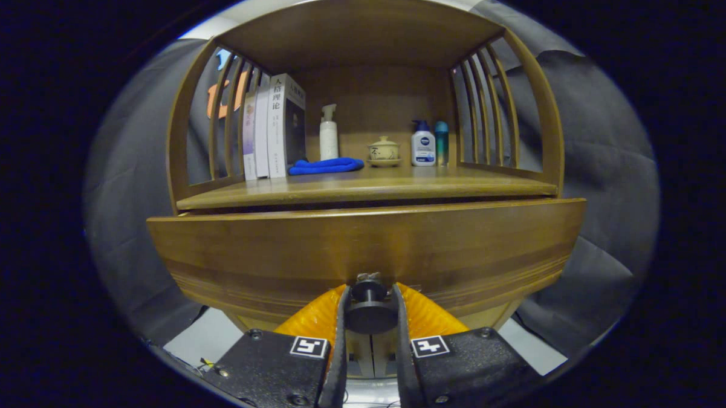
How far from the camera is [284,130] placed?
0.38 m

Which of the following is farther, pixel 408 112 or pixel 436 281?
pixel 408 112

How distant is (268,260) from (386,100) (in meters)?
0.60

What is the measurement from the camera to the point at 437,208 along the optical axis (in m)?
0.14

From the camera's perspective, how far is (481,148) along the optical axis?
40.4cm

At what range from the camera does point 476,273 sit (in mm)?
157

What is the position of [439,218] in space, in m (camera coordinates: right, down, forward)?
(0.059, 0.013, 0.141)

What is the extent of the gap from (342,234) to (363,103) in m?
0.56

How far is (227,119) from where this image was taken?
12.90 inches

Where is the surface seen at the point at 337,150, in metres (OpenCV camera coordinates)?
(-0.070, -0.163, 0.496)

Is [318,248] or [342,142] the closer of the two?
[318,248]

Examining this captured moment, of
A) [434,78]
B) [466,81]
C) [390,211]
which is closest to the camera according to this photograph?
[390,211]

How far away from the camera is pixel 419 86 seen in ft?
1.69

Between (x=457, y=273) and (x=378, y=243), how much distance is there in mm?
87

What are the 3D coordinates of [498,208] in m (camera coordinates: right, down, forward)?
(0.116, 0.004, 0.139)

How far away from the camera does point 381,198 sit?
0.15 metres

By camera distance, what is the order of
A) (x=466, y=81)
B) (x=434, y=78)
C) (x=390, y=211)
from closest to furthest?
(x=390, y=211) → (x=466, y=81) → (x=434, y=78)

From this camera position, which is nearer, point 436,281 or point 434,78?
point 436,281

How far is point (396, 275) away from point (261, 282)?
0.13m

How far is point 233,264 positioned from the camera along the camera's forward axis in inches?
6.06

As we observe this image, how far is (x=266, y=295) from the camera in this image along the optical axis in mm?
162

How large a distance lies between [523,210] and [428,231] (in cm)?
10.5

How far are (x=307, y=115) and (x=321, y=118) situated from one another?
7.5 centimetres
